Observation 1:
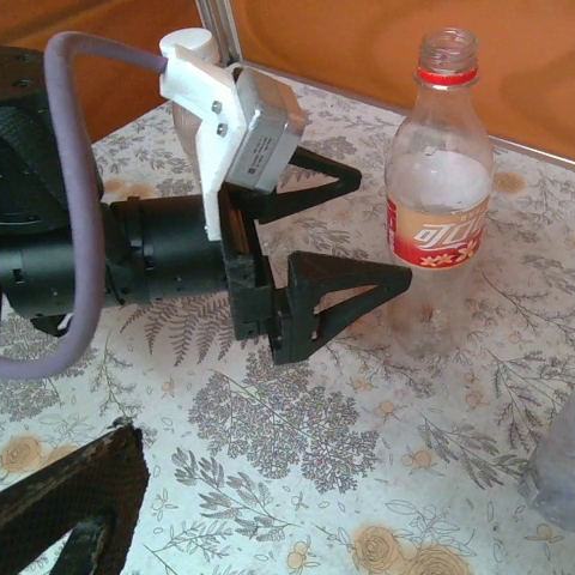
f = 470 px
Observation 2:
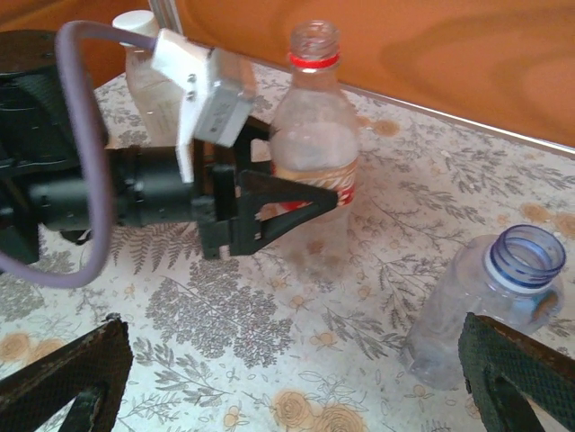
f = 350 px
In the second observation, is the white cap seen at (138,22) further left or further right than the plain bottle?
Left.
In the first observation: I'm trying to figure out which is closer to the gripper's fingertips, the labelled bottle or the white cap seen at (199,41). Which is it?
The labelled bottle.
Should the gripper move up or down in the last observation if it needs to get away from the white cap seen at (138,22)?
Down.
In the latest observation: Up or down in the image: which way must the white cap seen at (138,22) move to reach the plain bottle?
Down.
